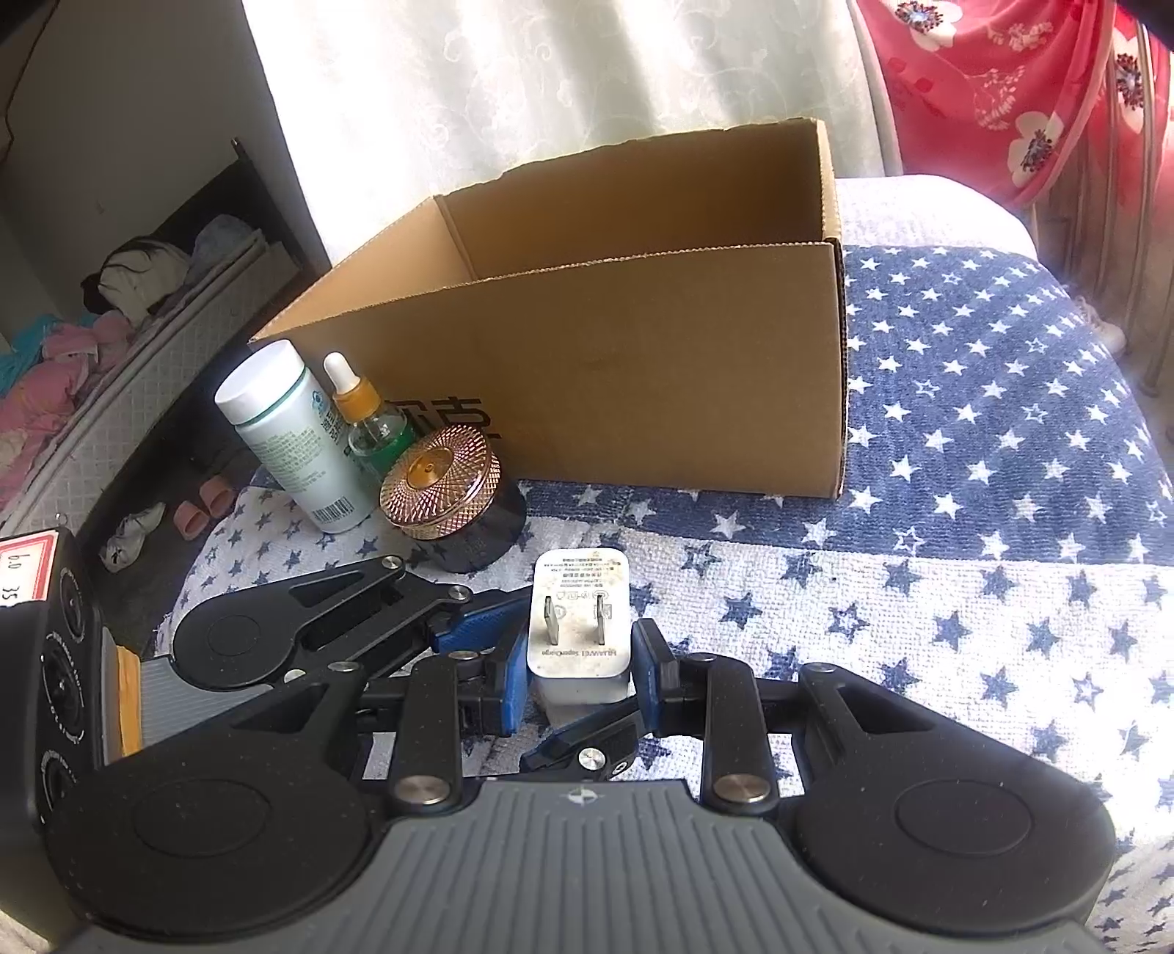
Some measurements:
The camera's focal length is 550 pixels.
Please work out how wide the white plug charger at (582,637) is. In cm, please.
2 cm
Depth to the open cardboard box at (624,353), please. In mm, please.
189 mm
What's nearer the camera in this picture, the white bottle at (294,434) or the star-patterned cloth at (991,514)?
the star-patterned cloth
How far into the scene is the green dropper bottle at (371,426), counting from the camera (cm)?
25 cm
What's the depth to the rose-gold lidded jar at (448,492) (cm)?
22 cm
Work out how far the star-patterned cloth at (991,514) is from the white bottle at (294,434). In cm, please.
32 cm
